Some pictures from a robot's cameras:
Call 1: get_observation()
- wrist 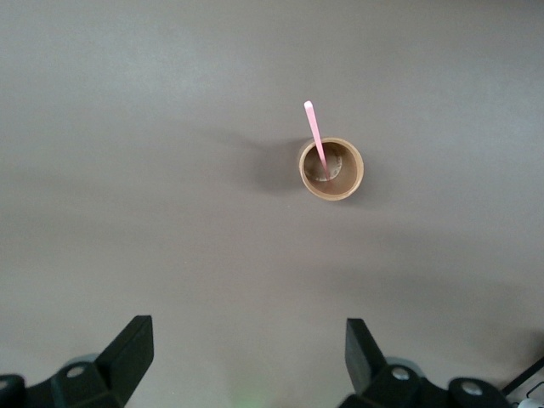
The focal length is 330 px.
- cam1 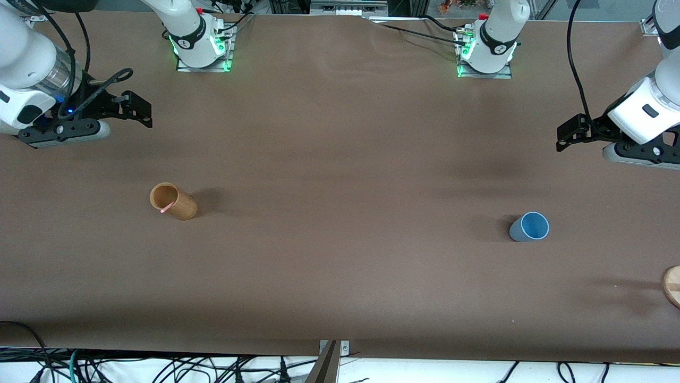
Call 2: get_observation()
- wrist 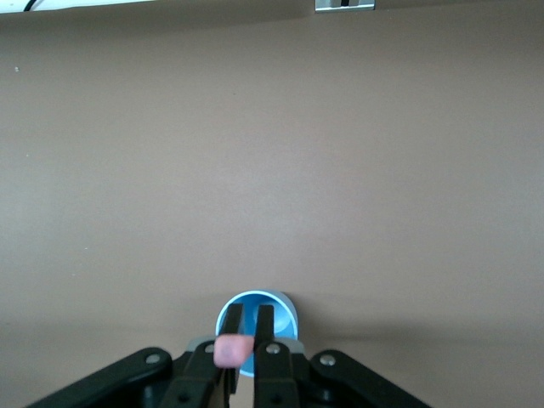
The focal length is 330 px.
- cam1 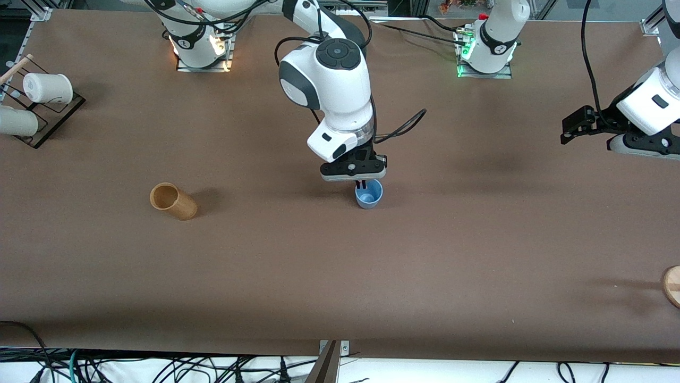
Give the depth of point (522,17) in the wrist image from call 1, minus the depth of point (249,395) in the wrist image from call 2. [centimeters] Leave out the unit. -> 7.7
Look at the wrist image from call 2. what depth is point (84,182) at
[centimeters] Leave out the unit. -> 47.4
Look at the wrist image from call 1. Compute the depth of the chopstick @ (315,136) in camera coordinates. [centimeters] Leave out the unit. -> 38.9
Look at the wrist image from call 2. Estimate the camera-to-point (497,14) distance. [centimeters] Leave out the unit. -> 41.9
